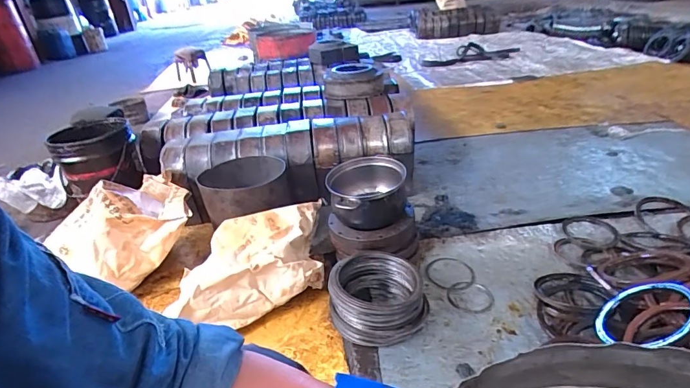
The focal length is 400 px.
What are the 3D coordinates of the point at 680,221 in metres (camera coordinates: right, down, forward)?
(1.069, 0.089, 1.277)

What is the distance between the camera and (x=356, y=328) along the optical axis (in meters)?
0.915

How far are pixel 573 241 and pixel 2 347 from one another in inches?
52.60

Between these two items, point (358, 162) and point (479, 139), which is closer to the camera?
point (358, 162)

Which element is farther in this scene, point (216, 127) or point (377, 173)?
point (216, 127)

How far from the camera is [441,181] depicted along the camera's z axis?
5.625 feet

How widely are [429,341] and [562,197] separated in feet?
3.056

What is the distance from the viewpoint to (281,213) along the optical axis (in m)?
1.222

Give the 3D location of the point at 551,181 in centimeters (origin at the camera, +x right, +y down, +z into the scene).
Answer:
(83.3, -5.2, 162.5)

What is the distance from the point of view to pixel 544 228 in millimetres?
1273

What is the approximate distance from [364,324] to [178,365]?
63.2 cm

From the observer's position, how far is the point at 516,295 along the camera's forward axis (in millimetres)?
1080

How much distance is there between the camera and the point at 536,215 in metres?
1.437

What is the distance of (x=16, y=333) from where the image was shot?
21.4 cm

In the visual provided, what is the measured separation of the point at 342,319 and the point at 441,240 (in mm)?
454

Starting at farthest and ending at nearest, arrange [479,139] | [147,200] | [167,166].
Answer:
[479,139] > [167,166] > [147,200]

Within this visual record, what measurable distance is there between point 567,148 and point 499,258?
1.101 metres

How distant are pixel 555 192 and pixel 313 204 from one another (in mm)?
960

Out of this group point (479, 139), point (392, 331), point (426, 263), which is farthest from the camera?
point (479, 139)

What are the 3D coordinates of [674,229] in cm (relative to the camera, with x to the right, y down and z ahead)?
(103.3, 11.2, 125.7)

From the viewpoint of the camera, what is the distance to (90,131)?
1.847 m

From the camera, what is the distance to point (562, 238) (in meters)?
1.240
